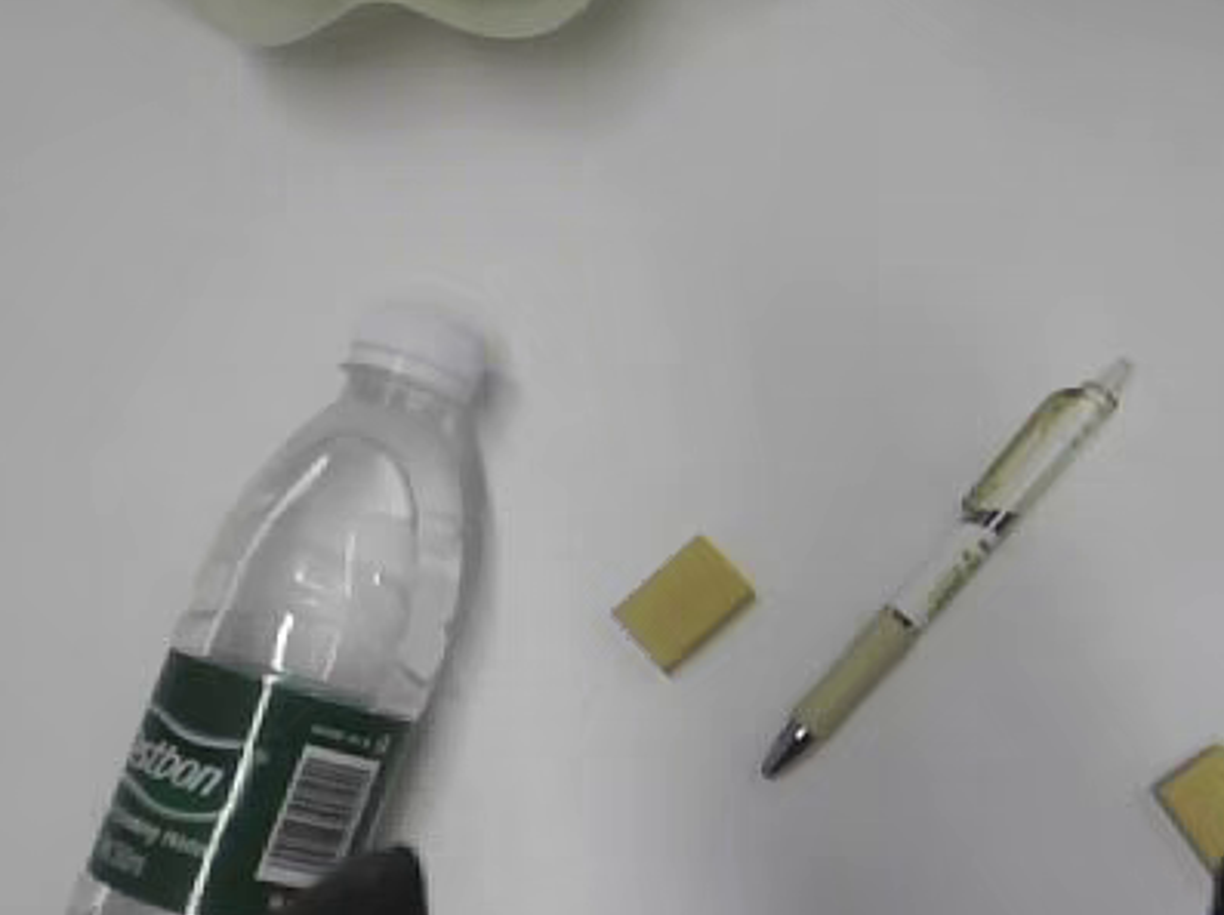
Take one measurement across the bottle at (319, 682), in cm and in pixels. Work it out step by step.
True size ≈ 6.0 cm
Opposite edges: (175, 624), (421, 724)
Size in the image = √((421 − 175)² + (724 − 624)²) = 266 px
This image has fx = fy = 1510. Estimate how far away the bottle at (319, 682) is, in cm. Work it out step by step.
Distance from the camera = focal length × true size / size in the image = 1510 × 6.0 / 266 = 34.1 cm
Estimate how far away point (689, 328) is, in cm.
41.1
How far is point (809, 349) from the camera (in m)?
0.412
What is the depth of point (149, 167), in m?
0.411
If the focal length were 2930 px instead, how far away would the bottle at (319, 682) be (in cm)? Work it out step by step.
Distance from the camera = focal length × true size / size in the image = 2930 × 6.0 / 266 = 66.1 cm
